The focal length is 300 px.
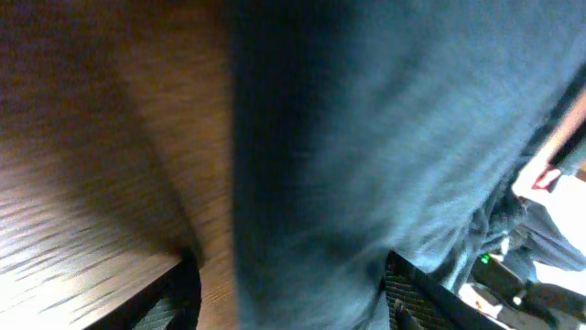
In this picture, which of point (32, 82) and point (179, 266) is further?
point (179, 266)

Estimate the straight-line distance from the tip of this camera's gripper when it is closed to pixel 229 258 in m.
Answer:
0.021

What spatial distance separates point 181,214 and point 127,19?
4.6 centimetres

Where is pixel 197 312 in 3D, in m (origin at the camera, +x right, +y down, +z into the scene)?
(-0.032, 0.048, 0.096)

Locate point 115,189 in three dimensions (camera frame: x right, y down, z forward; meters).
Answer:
(-0.039, 0.005, 0.064)

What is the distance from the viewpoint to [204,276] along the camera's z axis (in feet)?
0.312

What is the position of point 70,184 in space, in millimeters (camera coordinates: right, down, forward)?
(-45, 4, 58)

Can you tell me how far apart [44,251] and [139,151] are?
0.098 ft

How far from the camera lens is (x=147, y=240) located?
77 mm

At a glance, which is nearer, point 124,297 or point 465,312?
point 465,312

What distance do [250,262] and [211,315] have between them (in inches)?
1.15

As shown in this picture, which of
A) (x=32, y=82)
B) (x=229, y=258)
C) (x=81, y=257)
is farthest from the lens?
(x=229, y=258)

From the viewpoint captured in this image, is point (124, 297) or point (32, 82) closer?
point (32, 82)

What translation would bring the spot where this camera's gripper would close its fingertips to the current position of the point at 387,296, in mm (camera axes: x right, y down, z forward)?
(30, 7, -2)

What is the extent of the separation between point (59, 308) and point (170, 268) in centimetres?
2.7

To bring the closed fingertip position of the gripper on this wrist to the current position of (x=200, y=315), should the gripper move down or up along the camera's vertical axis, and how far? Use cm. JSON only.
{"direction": "down", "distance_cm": 2.0}

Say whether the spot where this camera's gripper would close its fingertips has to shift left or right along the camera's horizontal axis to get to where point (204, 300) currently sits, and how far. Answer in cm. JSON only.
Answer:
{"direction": "left", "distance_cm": 3.0}

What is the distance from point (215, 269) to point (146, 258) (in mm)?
23

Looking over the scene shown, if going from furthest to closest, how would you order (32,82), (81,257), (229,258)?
(229,258) → (81,257) → (32,82)

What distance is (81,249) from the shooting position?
68 mm

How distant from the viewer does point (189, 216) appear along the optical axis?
0.079 meters

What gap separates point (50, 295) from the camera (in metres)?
0.071

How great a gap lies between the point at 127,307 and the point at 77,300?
0.088 feet

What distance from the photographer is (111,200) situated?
65 mm

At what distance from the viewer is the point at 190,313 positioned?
0.287 ft

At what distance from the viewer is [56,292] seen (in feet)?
0.233

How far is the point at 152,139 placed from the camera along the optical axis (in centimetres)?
6.3
